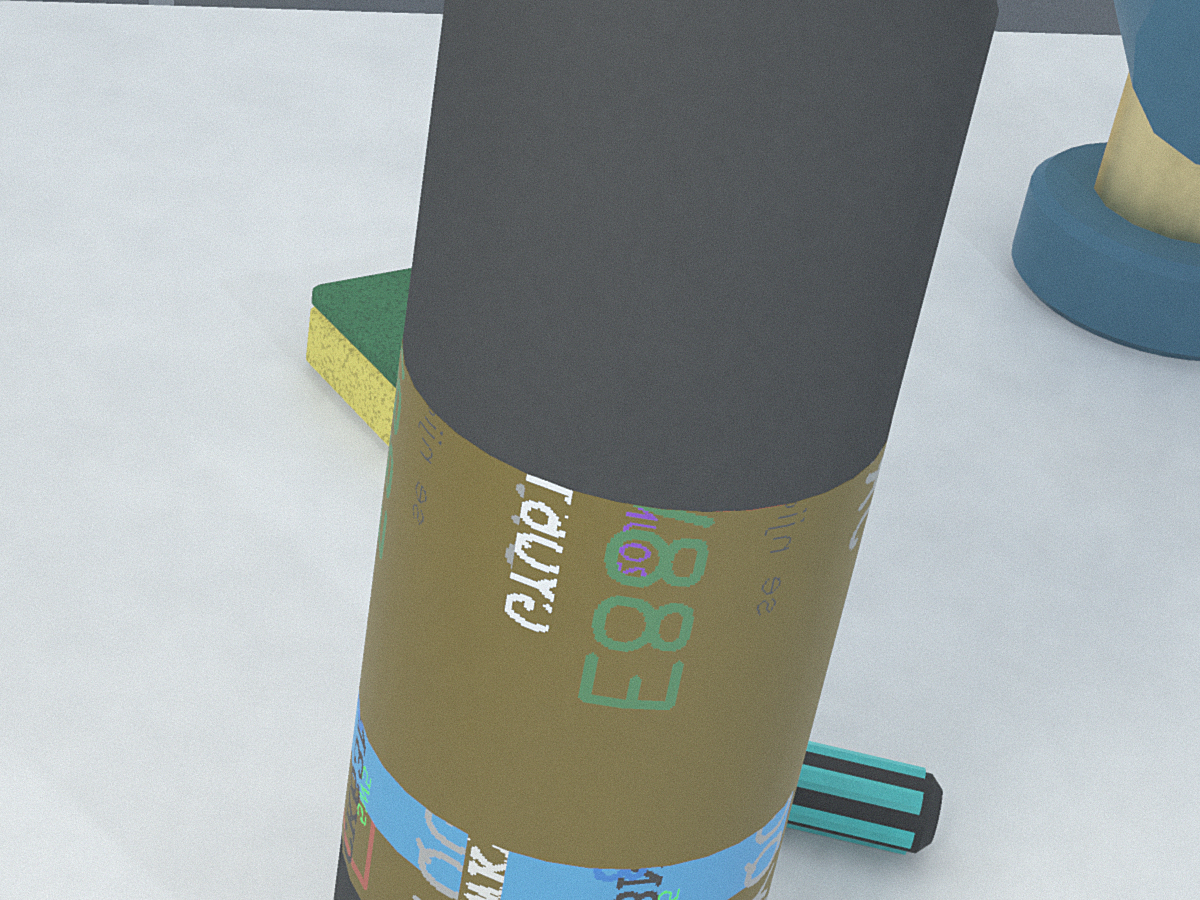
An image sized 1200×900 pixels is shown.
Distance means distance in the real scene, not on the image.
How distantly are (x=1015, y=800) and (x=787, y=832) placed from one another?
0.063m

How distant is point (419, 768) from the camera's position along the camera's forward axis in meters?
0.418

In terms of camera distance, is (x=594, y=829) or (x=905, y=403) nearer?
(x=594, y=829)

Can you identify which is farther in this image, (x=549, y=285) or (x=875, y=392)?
(x=875, y=392)

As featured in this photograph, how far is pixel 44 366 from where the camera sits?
2.185 ft

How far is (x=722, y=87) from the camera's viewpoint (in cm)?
33.2

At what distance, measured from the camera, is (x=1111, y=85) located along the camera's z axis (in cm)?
97.8

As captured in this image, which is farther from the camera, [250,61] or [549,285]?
[250,61]

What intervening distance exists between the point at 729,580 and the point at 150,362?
33.5 centimetres

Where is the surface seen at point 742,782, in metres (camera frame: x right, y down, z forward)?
(0.026, 0.060, 0.415)

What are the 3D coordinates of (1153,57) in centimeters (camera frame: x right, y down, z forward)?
(17.6, -12.4, 72.8)

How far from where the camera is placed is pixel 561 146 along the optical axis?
345 millimetres

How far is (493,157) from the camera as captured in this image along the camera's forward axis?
355mm

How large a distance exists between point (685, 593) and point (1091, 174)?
47.2 cm

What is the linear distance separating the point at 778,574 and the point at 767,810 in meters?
0.062

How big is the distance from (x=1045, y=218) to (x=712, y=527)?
44.1 centimetres

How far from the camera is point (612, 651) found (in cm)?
38.8

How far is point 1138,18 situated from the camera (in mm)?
730

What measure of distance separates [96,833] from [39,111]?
14.42 inches

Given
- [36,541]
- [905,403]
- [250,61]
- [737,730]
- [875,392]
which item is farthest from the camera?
[250,61]

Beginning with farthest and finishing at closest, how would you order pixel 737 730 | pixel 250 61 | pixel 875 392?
pixel 250 61 → pixel 737 730 → pixel 875 392

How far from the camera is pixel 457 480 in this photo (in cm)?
38.5

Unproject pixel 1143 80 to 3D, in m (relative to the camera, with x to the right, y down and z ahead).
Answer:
(0.173, -0.118, 0.733)
